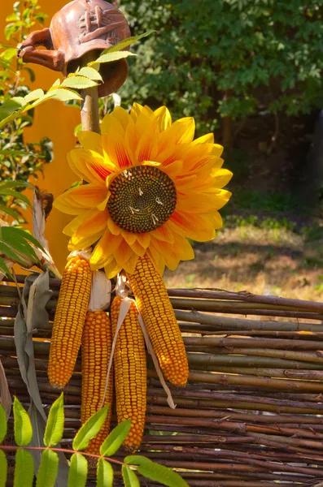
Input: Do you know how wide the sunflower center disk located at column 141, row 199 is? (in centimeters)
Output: 9.2 cm
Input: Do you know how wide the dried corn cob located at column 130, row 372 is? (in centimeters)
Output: 3.9 cm
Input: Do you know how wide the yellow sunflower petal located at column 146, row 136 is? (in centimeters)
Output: 2.6 cm
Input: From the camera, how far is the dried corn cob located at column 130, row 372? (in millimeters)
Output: 1246 mm
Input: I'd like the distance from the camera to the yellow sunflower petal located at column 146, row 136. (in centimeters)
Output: 128.0 cm
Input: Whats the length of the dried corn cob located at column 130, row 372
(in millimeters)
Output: 191 mm
